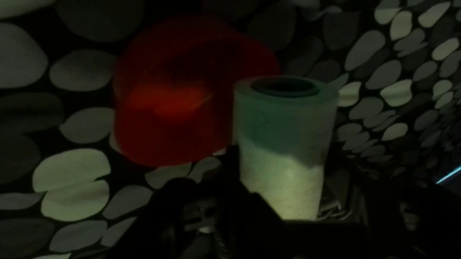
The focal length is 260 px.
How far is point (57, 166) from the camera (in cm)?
21.6
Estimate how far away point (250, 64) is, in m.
0.199
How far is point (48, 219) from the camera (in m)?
0.261
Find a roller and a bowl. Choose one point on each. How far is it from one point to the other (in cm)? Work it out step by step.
Roller: pixel (281, 144), depth: about 13.6 cm
Bowl: pixel (169, 122), depth: about 22.2 cm
Difference in the image plane: about 7.9 cm
Depth difference = 22.2 - 13.6 = 8.6 cm
Straight-line distance = sqrt(difference in the image plane^2 + depth difference^2) = sqrt(7.9^2 + 8.6^2) = 11.7 cm
